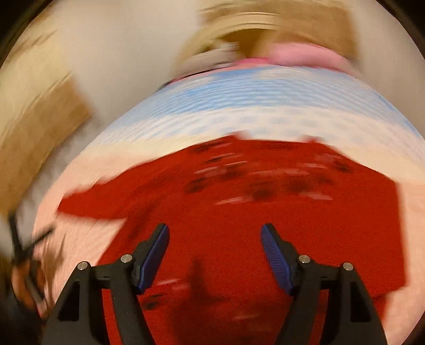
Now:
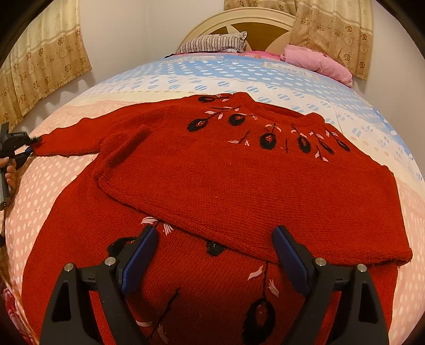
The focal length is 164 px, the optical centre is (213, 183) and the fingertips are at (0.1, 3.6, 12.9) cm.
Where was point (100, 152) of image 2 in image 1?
[124, 219]
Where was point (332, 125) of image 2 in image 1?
[332, 146]
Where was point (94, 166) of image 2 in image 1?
[123, 236]
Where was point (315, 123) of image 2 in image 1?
[314, 150]
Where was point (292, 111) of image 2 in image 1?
[289, 142]
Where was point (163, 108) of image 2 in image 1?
[171, 166]
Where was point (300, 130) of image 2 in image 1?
[298, 166]
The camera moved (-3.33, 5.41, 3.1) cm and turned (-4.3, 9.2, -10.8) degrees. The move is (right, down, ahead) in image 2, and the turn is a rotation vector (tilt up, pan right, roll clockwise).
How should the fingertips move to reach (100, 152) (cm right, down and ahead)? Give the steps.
Same point in image 1: (124, 219)
Lens distortion: too large to triangulate
Estimated depth ≈ 16.3 cm
Right of the camera ≈ -14.0 cm
Down from the camera ≈ -3.8 cm
Offset = (right, down, depth) - fingertips = (-14.0, -3.8, 16.3) - (0.1, 3.6, 12.9) = (-14.1, -7.4, 3.4) cm
Between the fingers? no
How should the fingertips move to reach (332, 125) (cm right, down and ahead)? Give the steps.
Same point in image 1: (332, 146)
Lens distortion: too large to triangulate
Estimated depth ≈ 21.8 cm
Right of the camera ≈ 20.7 cm
Down from the camera ≈ -10.1 cm
Offset = (right, down, depth) - fingertips = (20.7, -10.1, 21.8) - (0.1, 3.6, 12.9) = (20.6, -13.7, 8.9) cm
Between the fingers? no
